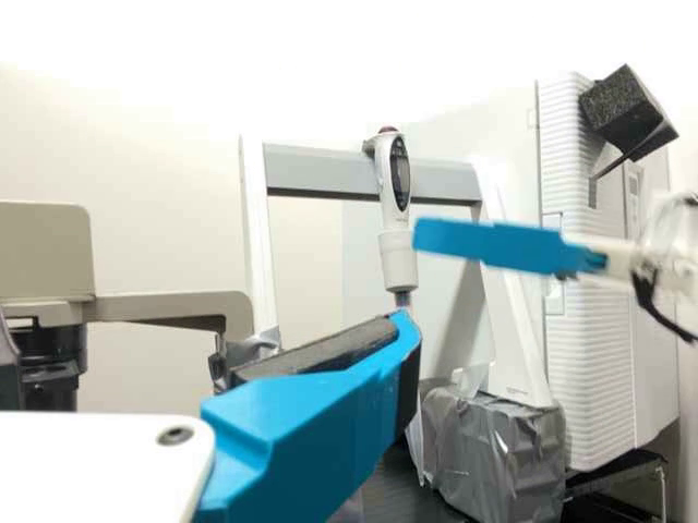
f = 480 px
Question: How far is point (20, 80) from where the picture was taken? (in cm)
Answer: 90.7 cm

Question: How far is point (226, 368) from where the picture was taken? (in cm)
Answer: 38.8 cm

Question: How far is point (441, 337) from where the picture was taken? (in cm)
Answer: 63.2 cm

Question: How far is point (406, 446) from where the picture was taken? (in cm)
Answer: 70.7 cm

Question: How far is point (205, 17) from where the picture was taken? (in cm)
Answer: 104.8 cm

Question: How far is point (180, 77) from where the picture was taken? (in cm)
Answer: 101.9 cm

